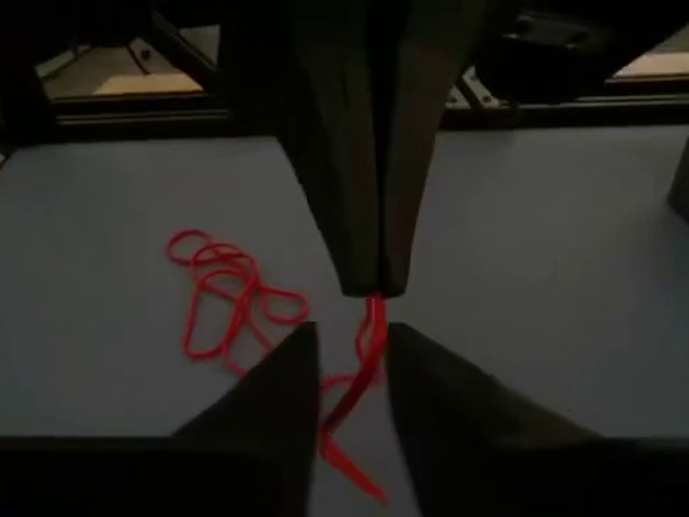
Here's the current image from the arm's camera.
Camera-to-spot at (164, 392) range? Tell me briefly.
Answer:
8.7in, roughly.
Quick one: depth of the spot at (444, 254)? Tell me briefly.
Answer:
About 11.8in.
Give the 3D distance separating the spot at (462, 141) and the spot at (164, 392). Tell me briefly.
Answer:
About 12.6in, straight-line.
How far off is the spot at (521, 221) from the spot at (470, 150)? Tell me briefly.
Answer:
Straight line: 4.0in.
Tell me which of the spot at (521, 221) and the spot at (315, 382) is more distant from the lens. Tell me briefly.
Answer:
Farther: the spot at (521, 221)
